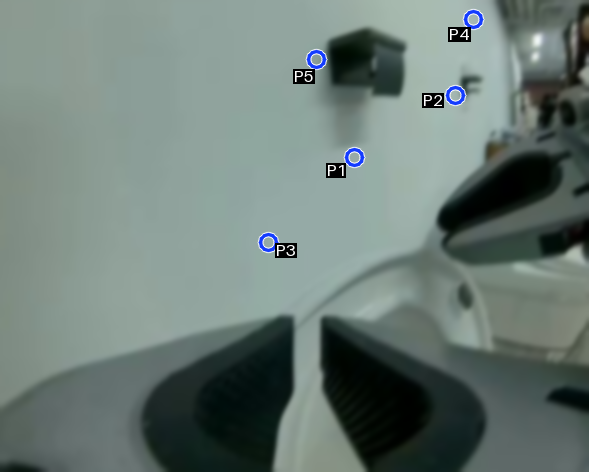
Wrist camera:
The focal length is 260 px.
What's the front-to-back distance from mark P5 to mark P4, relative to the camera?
724 millimeters
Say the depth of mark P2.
1049 millimeters
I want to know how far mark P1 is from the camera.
600 millimeters
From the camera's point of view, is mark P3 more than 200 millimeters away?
yes
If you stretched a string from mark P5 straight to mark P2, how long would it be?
1035 millimeters
